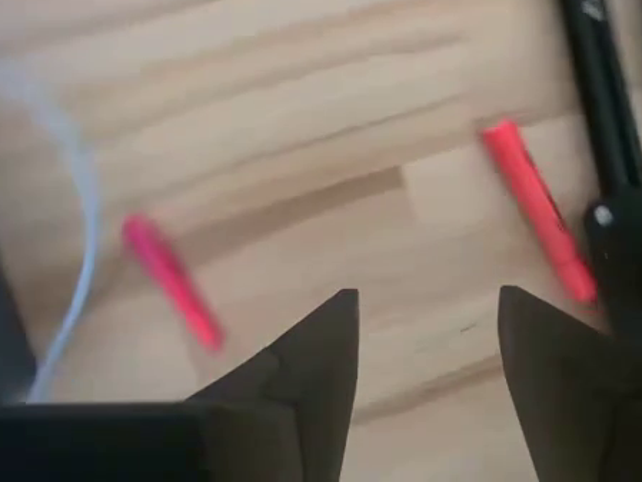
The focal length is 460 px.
Query: How far must the fingertips go to be at the pink marker @ x=172, y=281?
Options: 20 cm | 43 cm | 93 cm | 200 cm
Result: 20 cm
Query: How far forward, along the gripper's axis, is the red marker @ x=538, y=212 from the tips of the jaws?
Options: 5 cm | 30 cm | 17 cm | 9 cm
Result: 17 cm
Query: Does the hand's line of travel pass the red marker @ x=538, y=212 at a distance of 4.9 cm or less?
Options: No | Yes
Result: No
